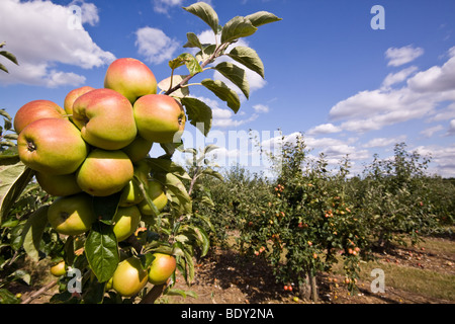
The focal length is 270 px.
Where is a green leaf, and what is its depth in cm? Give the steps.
Pixel: (102, 251)
Opposite edges: (99, 222), (105, 280)
Size in pixels = √((105 − 99)² + (280 − 222)²) = 58 px
Actual size ≈ 6.5 cm
Distance from the camera = focal length × actual size ÷ size in pixels = 270 × 6.5 ÷ 58 = 30.3 cm
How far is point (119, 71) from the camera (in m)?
0.307
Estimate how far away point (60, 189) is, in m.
0.287
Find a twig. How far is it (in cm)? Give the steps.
Pixel: (39, 292)
Opposite edges: (20, 303), (58, 279)
Size in pixels = √((58 − 20)² + (303 − 279)²) = 45 px
Actual size ≈ 8.6 cm
Distance from the camera = focal length × actual size ÷ size in pixels = 270 × 8.6 ÷ 45 = 51.6 cm
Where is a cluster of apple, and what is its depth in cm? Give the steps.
Pixel: (99, 147)
Opposite edges: (49, 220), (152, 72)
Size in pixels = √((152 − 49)² + (220 − 72)²) = 180 px
Actual size ≈ 18.8 cm
Distance from the camera = focal length × actual size ÷ size in pixels = 270 × 18.8 ÷ 180 = 28.2 cm
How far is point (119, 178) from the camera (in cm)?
27.8
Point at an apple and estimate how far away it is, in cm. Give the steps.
Pixel: (52, 146)
Opposite edges: (17, 141), (87, 152)
Size in pixels = √((87 − 17)² + (152 − 141)²) = 71 px
Actual size ≈ 6.7 cm
Distance from the camera = focal length × actual size ÷ size in pixels = 270 × 6.7 ÷ 71 = 25.5 cm
